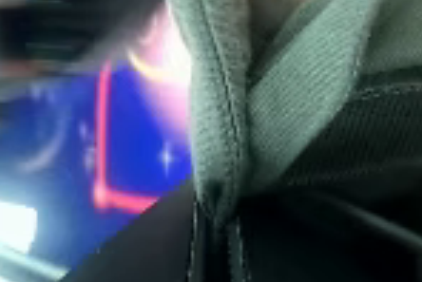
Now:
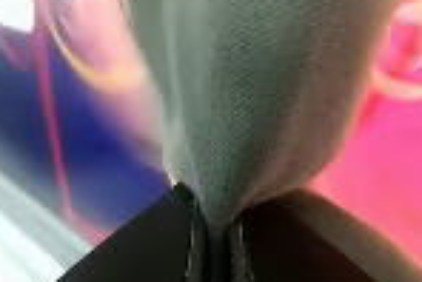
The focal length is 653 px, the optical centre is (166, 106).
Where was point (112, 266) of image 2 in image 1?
on the gripper
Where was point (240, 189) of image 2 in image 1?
moved
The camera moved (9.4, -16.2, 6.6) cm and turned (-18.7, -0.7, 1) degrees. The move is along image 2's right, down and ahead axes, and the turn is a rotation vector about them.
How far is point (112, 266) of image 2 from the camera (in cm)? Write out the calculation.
Same point in image 1: it moves with the camera, so can't triangulate
Estimated depth ≈ 11.6 cm
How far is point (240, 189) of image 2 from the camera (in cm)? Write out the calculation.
Same point in image 1: it moved, so can't triangulate
Estimated depth ≈ 11.7 cm
